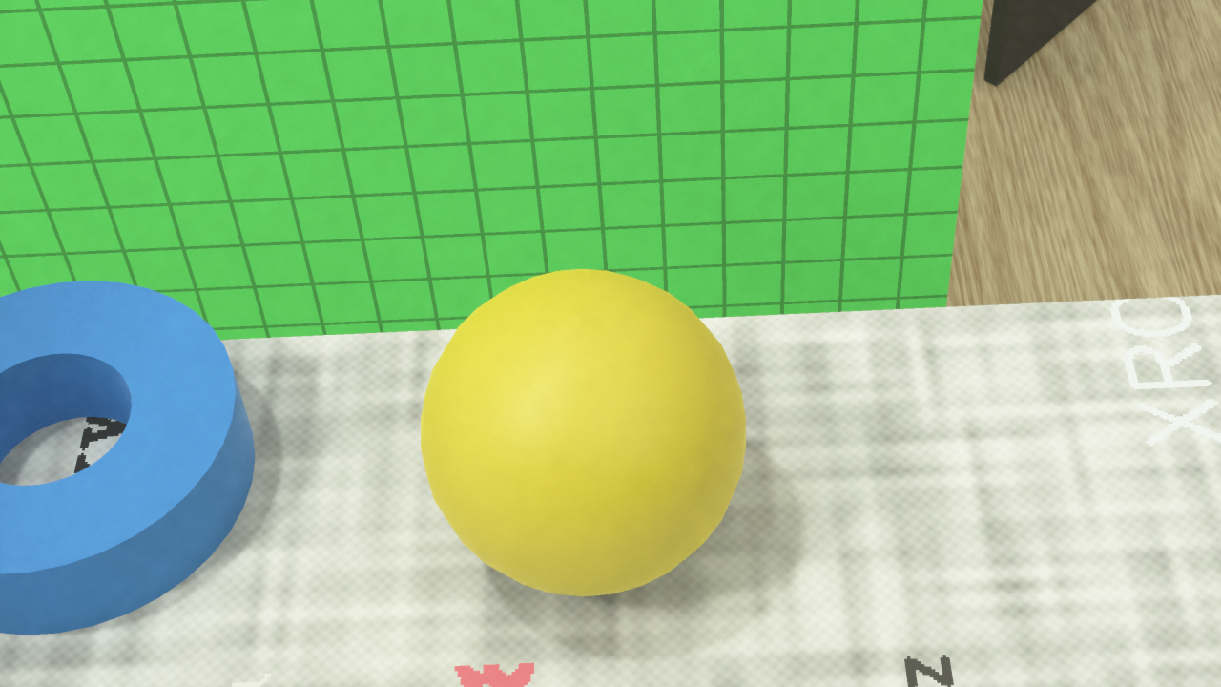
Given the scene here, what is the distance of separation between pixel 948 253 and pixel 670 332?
22.72 inches

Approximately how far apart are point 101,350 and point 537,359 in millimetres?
103

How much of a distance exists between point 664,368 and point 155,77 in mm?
531

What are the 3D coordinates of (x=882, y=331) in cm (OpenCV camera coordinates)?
(5.5, -0.2, 37.5)

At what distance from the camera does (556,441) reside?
0.972 ft

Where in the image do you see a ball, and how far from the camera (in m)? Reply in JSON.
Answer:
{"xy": [583, 432], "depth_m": 0.296}

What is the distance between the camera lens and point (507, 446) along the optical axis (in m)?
0.299

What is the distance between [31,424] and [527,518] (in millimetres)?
121

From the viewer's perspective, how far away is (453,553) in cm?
34.3

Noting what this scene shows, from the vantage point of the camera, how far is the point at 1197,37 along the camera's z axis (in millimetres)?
1702

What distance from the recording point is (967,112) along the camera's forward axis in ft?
2.625

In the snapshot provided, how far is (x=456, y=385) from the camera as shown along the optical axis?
1.008ft

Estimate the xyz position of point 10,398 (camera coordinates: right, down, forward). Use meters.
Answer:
(-0.116, 0.011, 0.359)

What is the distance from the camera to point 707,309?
890mm

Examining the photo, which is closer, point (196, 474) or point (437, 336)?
point (196, 474)

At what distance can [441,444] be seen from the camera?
309 mm

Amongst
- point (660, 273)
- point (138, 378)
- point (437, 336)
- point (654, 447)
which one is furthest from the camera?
point (660, 273)

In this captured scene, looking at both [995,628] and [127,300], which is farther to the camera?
[127,300]
